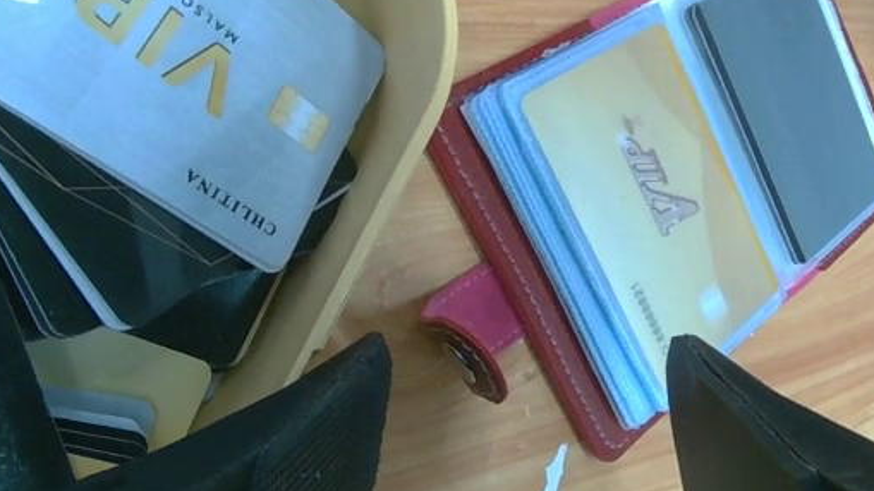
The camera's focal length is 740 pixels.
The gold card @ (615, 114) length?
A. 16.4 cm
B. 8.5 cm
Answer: B
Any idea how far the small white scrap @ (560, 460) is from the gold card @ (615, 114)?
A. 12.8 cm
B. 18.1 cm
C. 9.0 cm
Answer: C
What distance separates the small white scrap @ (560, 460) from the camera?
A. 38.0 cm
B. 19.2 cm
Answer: B
